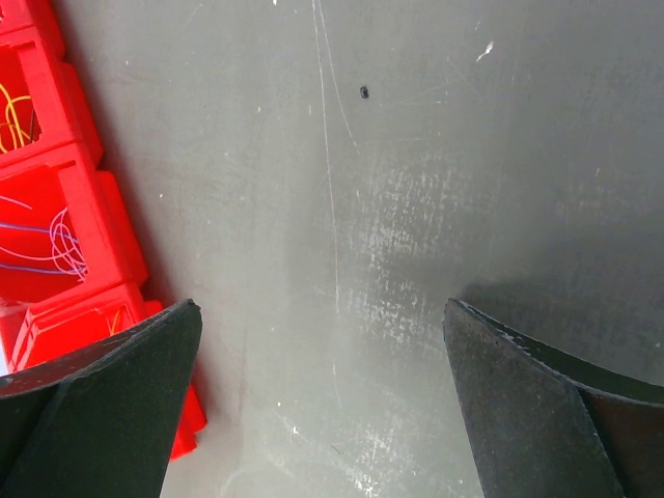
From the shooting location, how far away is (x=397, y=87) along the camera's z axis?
0.509ft

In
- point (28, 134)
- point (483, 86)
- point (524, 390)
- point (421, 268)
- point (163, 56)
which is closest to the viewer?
point (524, 390)

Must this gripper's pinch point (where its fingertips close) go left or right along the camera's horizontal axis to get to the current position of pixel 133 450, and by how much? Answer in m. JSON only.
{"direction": "left", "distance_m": 0.044}

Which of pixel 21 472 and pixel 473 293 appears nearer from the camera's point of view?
pixel 21 472

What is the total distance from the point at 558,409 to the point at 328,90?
5.89 inches

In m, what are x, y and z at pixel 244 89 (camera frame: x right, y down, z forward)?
(-0.047, -0.087, 0.216)

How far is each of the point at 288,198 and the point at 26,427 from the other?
15.3cm

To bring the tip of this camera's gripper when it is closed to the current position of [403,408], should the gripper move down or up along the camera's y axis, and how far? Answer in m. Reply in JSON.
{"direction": "down", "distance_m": 0.046}

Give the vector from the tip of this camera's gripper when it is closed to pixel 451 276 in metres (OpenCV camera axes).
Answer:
(0.048, -0.011, 0.001)

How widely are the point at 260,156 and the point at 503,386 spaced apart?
0.532 ft

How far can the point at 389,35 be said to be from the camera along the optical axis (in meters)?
0.155

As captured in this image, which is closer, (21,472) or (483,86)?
(21,472)

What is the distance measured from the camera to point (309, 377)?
210 millimetres

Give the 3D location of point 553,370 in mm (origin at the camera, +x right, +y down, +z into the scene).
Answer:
(46, 25, 84)

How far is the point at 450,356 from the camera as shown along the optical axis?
0.141 m

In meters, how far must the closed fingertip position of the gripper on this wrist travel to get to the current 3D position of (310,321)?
0.057

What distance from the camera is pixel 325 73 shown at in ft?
0.583

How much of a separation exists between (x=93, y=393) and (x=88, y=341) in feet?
0.681

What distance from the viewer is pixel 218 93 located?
23.2 cm

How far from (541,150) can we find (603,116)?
1.8 cm

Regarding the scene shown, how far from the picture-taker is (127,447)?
94 millimetres

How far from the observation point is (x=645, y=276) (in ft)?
0.366

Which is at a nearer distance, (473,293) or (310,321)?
(473,293)

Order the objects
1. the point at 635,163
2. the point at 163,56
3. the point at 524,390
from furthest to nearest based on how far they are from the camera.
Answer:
the point at 163,56
the point at 635,163
the point at 524,390

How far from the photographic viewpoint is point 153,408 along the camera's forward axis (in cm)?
10.7

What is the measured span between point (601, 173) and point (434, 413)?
4.17 inches

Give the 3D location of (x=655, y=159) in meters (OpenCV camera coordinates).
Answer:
(0.086, -0.025, 0.107)
